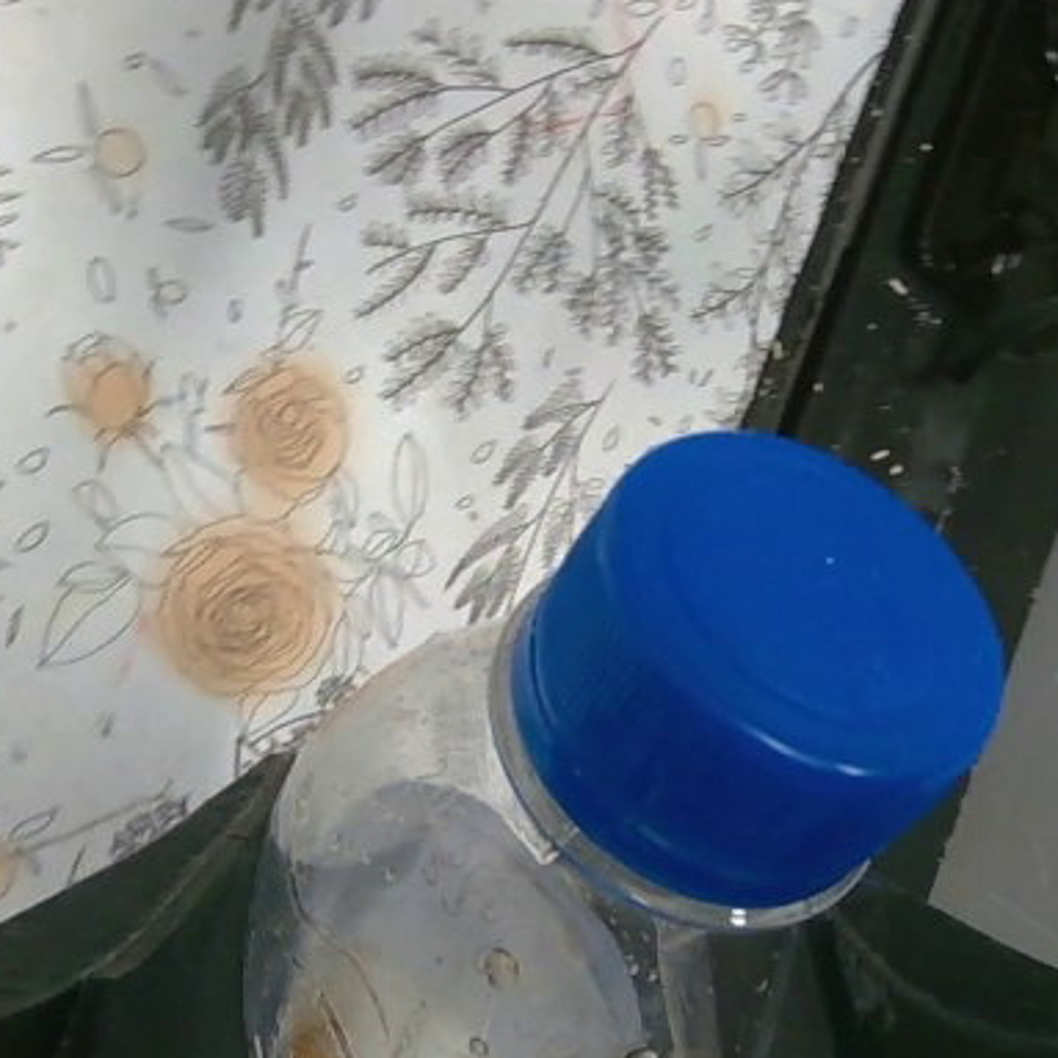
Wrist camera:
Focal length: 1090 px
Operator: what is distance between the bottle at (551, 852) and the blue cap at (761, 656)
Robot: 0.023 meters.
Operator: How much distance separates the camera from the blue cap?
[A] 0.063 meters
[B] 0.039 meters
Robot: [A] 0.063 meters
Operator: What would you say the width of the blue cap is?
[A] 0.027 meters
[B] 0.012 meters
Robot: [A] 0.027 meters
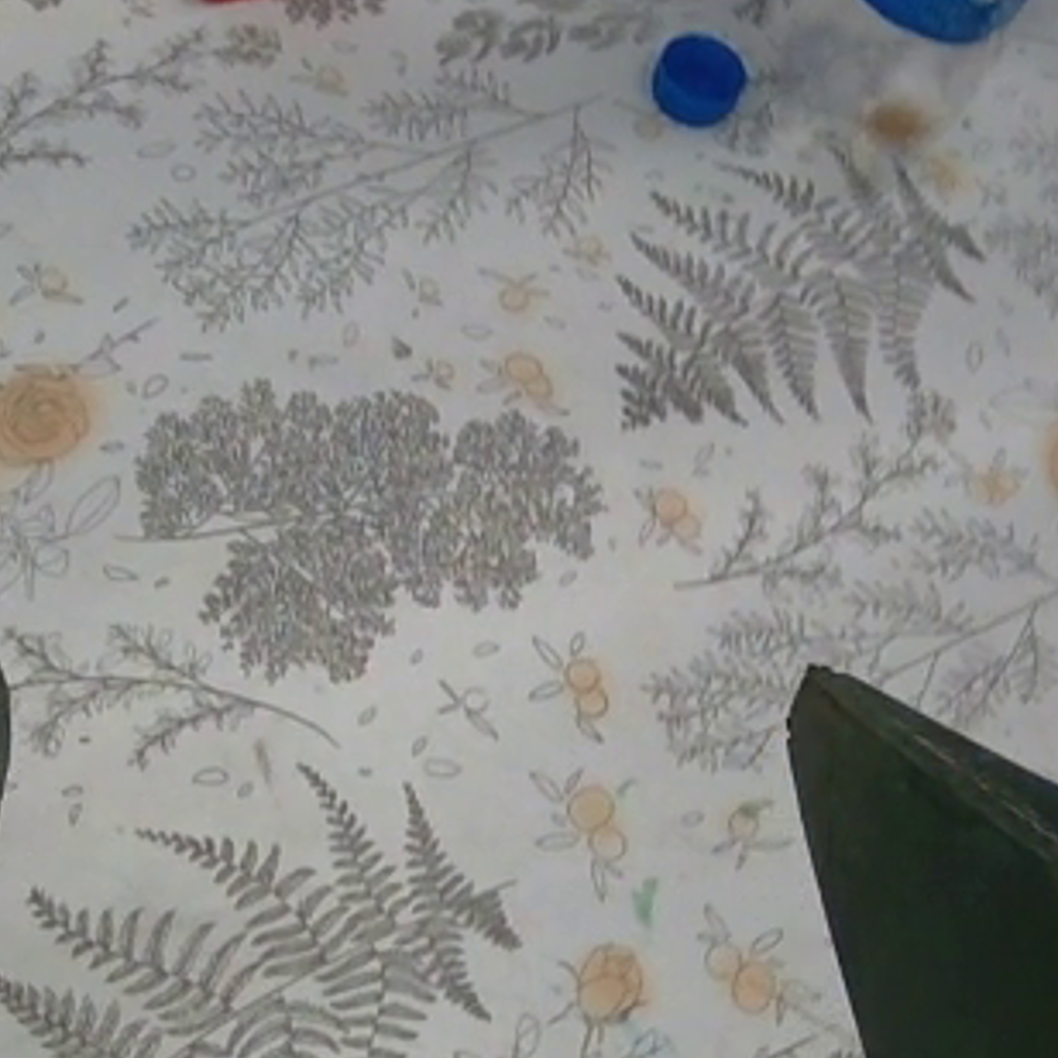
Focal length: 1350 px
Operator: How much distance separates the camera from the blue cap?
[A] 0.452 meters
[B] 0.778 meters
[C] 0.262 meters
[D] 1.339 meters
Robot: [A] 0.452 meters
